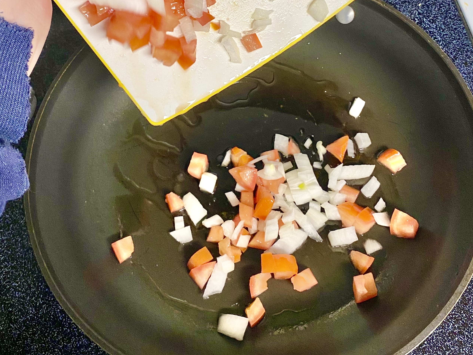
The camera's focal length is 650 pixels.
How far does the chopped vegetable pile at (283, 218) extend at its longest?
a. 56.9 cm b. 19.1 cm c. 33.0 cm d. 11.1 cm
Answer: b
